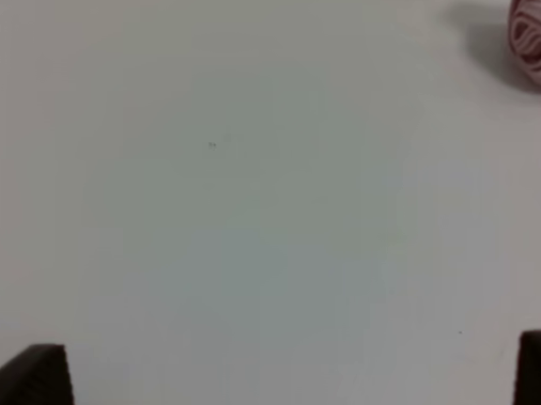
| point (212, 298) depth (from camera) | 37 centimeters |
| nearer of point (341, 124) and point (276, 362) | point (276, 362) |
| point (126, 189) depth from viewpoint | 42 centimeters |
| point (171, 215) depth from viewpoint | 40 centimeters |
